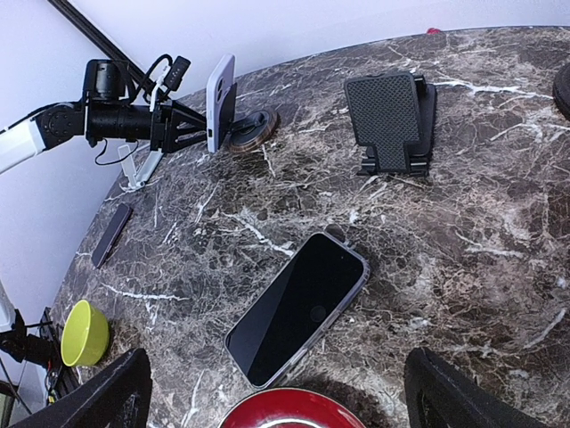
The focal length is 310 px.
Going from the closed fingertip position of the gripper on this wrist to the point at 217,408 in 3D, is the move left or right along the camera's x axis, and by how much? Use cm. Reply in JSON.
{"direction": "left", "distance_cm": 5.8}

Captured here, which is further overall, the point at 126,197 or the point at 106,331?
the point at 126,197

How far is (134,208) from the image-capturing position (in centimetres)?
58.4

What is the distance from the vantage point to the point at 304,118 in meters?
0.416

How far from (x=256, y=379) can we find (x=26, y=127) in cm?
44.9

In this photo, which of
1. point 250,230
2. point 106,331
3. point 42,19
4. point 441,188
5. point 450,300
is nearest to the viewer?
point 450,300

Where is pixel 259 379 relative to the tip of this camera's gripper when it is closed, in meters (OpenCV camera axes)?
(-0.016, 0.091, 0.146)

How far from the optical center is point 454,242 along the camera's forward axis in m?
0.218

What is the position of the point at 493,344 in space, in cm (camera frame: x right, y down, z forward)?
(15.2, 9.1, 16.3)

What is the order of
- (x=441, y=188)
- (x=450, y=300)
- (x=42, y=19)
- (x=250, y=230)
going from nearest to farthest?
(x=450, y=300), (x=441, y=188), (x=250, y=230), (x=42, y=19)

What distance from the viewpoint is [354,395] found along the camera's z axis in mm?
200

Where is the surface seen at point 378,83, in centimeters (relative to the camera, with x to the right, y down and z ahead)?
(9.0, -11.6, 24.3)

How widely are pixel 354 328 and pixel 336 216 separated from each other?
114 mm

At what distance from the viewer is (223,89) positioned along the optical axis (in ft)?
1.259

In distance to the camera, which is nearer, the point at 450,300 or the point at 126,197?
the point at 450,300

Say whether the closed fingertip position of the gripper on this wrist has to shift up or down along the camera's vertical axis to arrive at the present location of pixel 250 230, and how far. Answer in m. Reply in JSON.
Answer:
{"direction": "up", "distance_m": 0.034}

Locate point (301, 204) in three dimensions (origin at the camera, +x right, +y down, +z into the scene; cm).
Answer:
(2.7, -1.1, 33.4)

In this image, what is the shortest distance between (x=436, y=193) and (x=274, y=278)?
171 millimetres

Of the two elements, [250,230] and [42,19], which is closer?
[250,230]

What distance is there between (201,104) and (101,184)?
1.246 ft

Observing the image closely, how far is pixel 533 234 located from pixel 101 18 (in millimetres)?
990

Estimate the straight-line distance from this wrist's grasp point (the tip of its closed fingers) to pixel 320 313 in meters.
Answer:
0.157

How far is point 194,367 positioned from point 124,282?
0.801 feet

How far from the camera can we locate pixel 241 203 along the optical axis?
1.289 feet

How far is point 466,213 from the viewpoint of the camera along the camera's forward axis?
0.224 m

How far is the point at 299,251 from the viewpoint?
29.0 centimetres

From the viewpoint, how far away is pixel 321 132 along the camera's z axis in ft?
1.248
